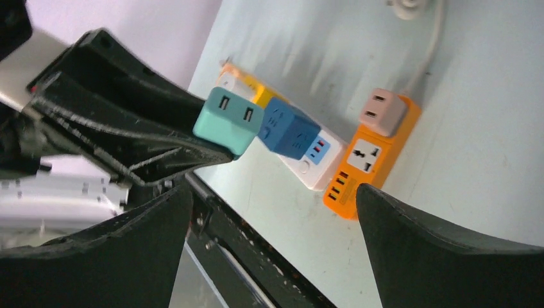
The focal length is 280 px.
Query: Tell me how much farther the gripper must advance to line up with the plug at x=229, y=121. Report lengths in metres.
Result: 0.051
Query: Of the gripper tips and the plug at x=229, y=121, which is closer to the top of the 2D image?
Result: the plug at x=229, y=121
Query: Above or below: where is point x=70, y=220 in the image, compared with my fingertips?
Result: below
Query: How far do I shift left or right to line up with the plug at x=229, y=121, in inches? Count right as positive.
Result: -1.1
